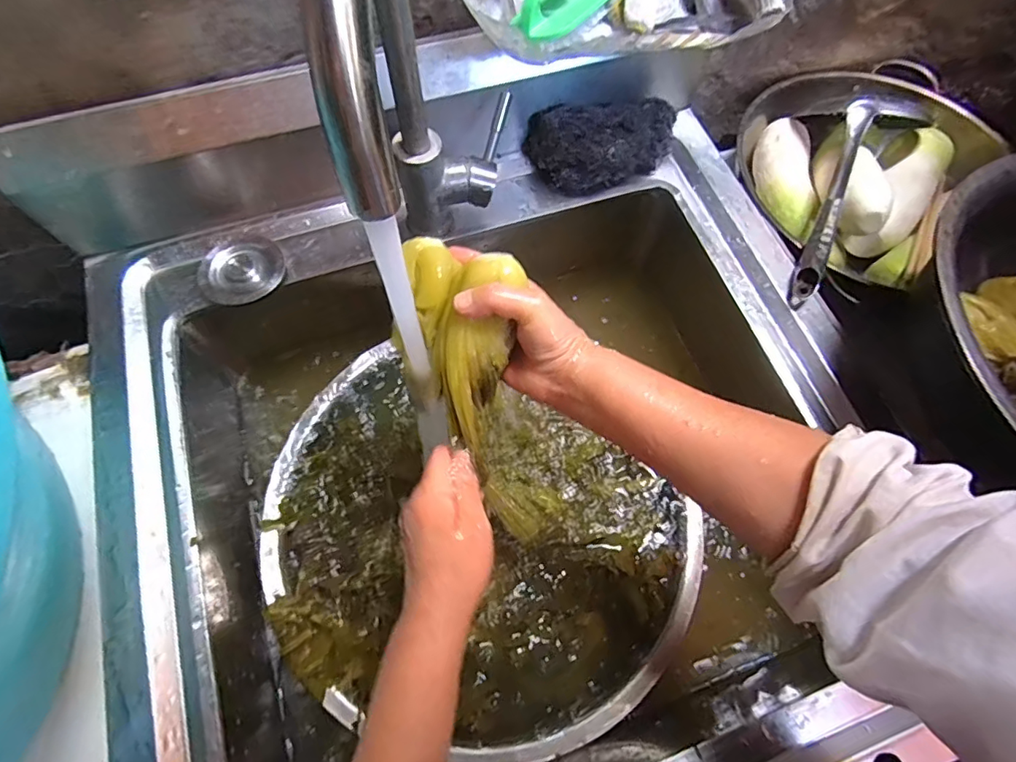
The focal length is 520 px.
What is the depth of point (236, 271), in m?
0.507
